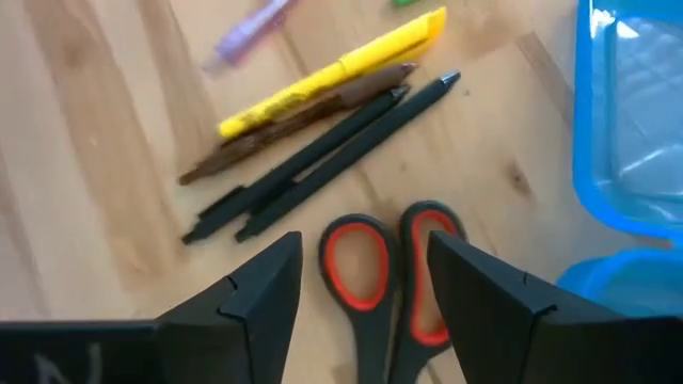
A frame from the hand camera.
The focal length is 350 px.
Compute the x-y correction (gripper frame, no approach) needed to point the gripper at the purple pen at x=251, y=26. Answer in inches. left 2.5 inches, up 2.9 inches
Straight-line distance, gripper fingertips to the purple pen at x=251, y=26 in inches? 6.2 inches
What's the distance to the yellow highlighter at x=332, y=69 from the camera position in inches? 7.2 inches
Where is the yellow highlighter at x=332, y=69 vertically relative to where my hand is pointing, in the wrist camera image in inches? up 2.0 inches
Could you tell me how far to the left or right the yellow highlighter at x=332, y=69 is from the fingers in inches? left 0.6 inches
